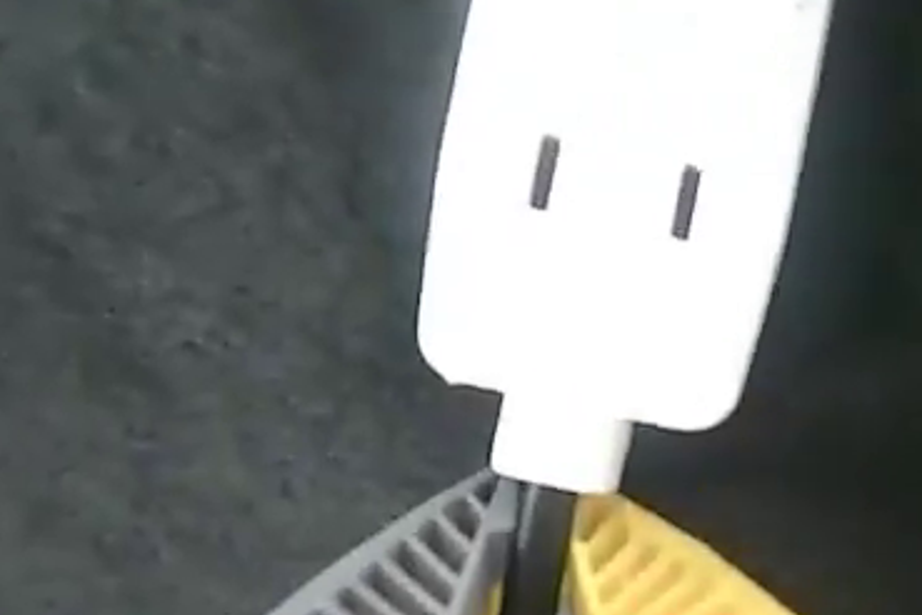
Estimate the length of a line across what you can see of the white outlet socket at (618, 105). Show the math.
True size ≈ 3.2 cm
Endpoints: (449, 113), (813, 97)
Size in pixels = √((813 − 449)² + (113 − 97)²) = 364 px
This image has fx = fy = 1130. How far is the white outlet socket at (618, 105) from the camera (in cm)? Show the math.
Depth = focal length × true size ÷ size in pixels = 1130 × 3.2 ÷ 364 = 9.9 cm
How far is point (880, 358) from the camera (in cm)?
12.9
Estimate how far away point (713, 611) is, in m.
0.101
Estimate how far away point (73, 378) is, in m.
0.140
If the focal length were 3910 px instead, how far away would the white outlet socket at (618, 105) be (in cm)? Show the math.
Depth = focal length × true size ÷ size in pixels = 3910 × 3.2 ÷ 364 = 34.4 cm
